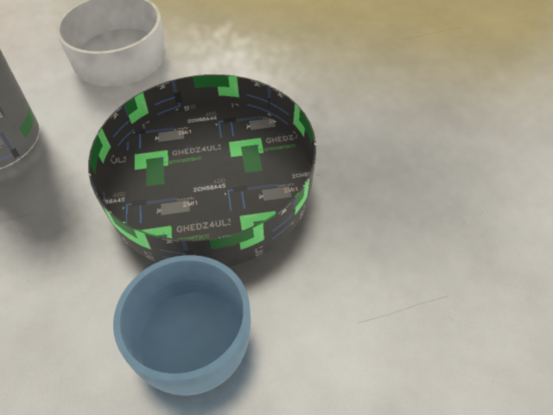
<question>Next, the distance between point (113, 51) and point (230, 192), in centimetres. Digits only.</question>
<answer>14.9</answer>
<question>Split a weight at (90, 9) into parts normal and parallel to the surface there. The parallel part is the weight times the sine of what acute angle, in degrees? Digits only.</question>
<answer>88</answer>
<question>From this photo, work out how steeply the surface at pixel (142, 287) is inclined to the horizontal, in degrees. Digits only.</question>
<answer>88</answer>
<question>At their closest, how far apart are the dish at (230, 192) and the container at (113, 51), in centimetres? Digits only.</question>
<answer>5.3</answer>
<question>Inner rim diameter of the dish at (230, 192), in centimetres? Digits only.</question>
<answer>13.9</answer>
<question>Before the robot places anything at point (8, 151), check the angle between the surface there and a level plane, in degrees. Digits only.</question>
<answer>90</answer>
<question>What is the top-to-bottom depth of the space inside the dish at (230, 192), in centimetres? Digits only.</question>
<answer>2.8</answer>
